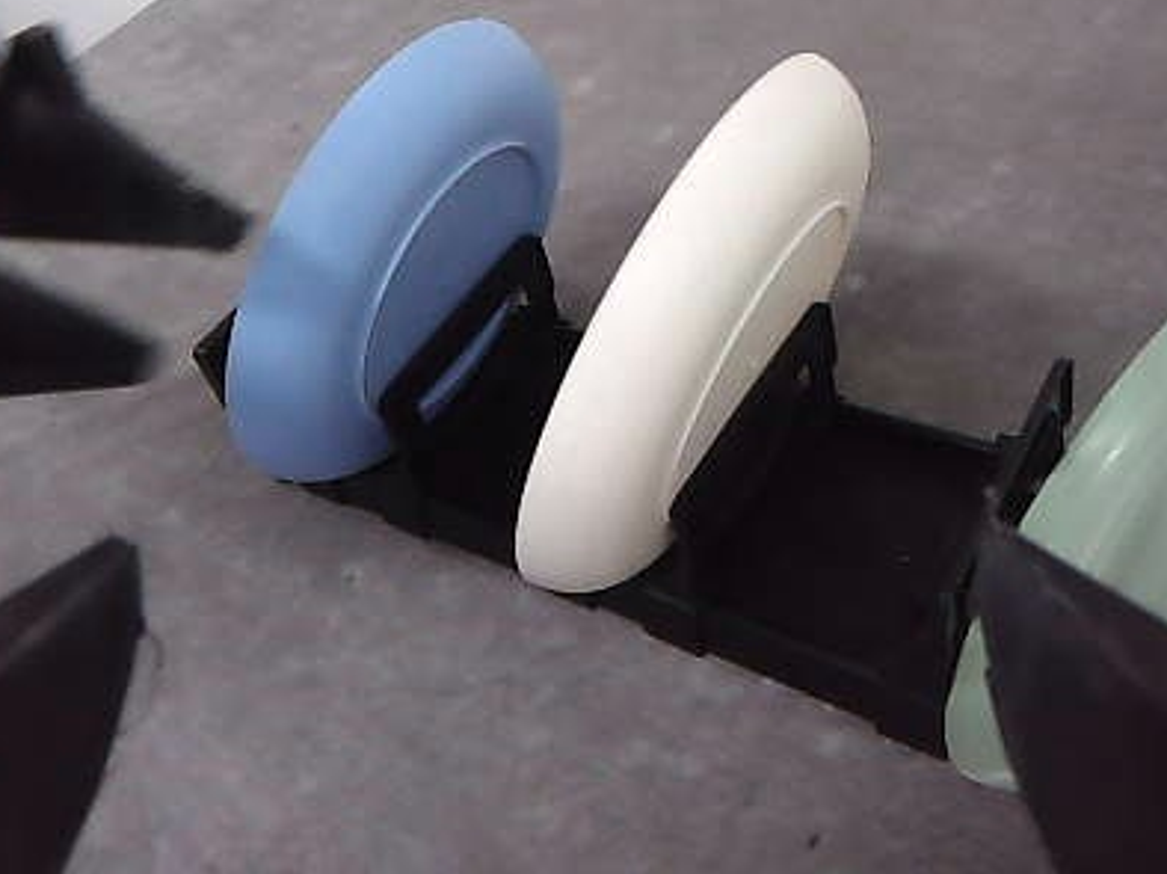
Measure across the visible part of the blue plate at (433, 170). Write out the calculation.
True span: about 18.4 cm
Edges: (244, 452), (526, 48)
Span in pixels = sqrt((526 - 244)^2 + (452 - 48)^2) = 493 px
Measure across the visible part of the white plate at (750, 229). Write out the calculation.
True span: about 18.2 cm
Edges: (527, 578), (852, 86)
Span in pixels = sqrt((852 - 527)^2 + (578 - 86)^2) = 590 px
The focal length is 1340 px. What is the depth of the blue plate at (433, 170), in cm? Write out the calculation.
Distance from the camera = focal length * true span / span in pixels = 1340 * 18.4 / 493 = 50.0 cm
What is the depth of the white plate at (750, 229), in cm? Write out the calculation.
Distance from the camera = focal length * true span / span in pixels = 1340 * 18.2 / 590 = 41.3 cm
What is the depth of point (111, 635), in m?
0.12
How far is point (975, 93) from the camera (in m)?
0.68
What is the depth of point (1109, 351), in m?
0.53
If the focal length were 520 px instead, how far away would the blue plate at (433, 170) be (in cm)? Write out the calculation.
Distance from the camera = focal length * true span / span in pixels = 520 * 18.4 / 493 = 19.4 cm
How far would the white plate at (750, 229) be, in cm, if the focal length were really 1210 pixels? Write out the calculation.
Distance from the camera = focal length * true span / span in pixels = 1210 * 18.2 / 590 = 37.3 cm
